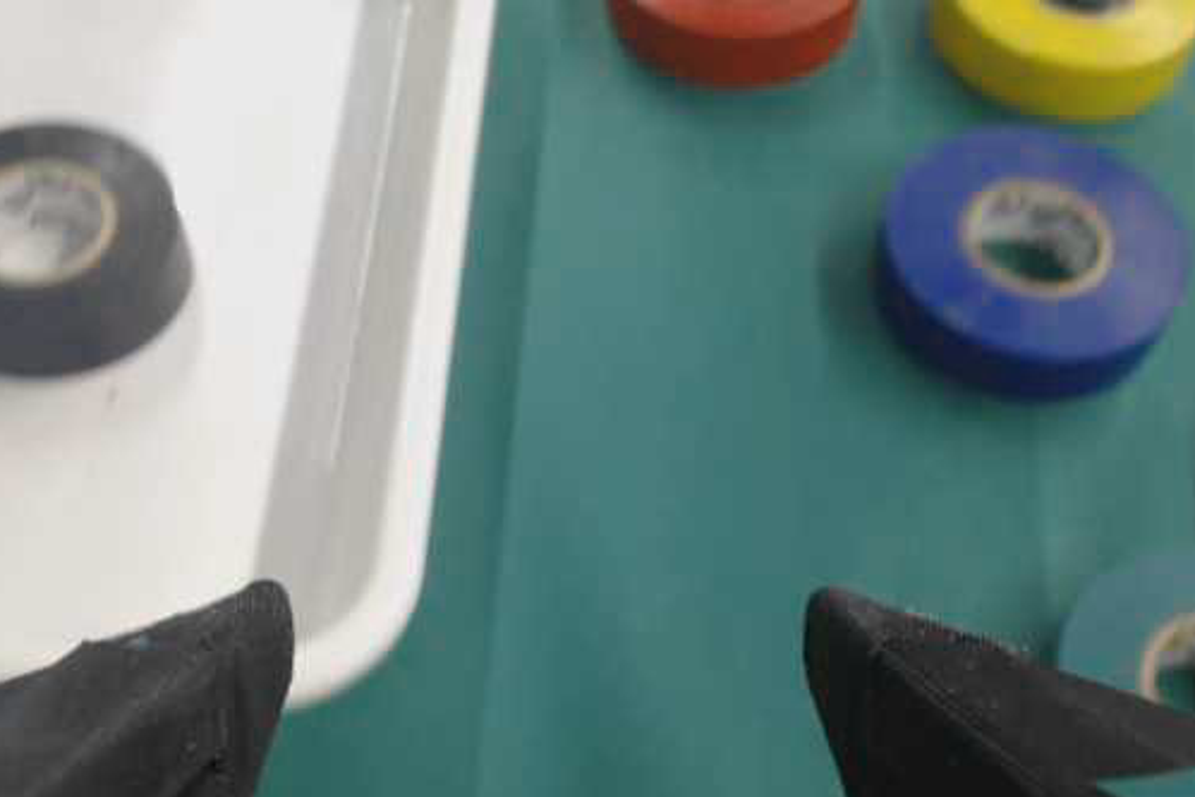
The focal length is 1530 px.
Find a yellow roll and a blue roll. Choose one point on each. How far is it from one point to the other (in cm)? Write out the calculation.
Yellow roll: pixel (1047, 58), depth ≈ 40.4 cm
Blue roll: pixel (1030, 257), depth ≈ 39.1 cm
Difference across the image ≈ 5.6 cm
Depth difference = 40.4 − 39.1 = 1.3 cm
Total distance = √(difference across the image² + depth difference²) = √(5.6² + 1.3²) = 5.7 cm
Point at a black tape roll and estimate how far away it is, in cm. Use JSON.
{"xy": [41, 257], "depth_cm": 37.7}
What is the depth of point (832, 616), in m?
0.152
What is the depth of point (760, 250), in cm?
39.2
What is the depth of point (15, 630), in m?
0.329
